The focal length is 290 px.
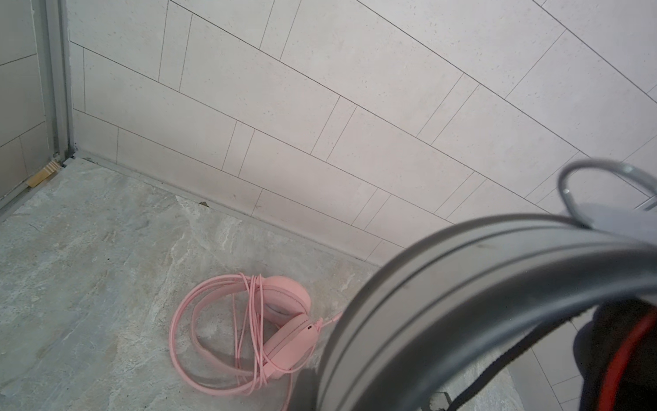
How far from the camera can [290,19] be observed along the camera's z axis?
1.581ft

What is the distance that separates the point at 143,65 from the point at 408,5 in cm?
46.0

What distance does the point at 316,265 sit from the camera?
0.691 meters

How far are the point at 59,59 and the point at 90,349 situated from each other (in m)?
0.448

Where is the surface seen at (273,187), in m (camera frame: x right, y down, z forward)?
(-0.131, -0.037, 0.677)

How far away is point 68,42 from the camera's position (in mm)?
493

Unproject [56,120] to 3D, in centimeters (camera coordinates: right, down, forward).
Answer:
(-51.7, -15.0, 54.4)

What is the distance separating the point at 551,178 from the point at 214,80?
2.393 feet

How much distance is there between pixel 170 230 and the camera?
56.5 cm

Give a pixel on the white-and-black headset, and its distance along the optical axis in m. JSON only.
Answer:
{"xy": [503, 290], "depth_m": 0.052}

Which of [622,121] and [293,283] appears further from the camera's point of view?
[622,121]

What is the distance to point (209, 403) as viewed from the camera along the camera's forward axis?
411 millimetres

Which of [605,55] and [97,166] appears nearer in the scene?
[605,55]

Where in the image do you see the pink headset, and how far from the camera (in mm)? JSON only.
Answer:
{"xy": [284, 330], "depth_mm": 440}

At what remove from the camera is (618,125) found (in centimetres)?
59.0

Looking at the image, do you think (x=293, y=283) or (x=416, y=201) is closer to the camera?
(x=293, y=283)

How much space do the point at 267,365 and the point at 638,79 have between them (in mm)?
770

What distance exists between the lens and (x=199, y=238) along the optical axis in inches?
23.03

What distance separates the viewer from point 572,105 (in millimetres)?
569
